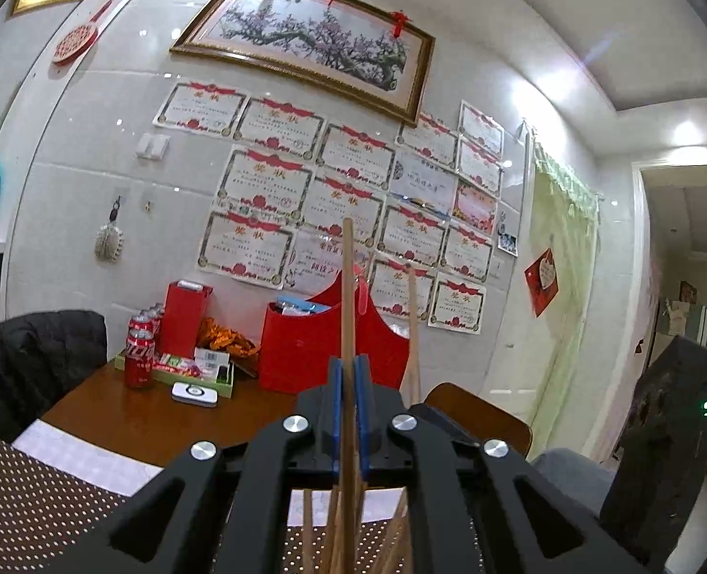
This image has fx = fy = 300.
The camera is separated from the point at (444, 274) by 107.3 centimetres.
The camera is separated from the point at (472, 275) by 113.2 centimetres.
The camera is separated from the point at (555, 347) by 166.9 centimetres.
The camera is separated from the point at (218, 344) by 72.8 centimetres.
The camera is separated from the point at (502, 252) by 119.7 centimetres.
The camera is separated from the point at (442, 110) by 103.8 centimetres.
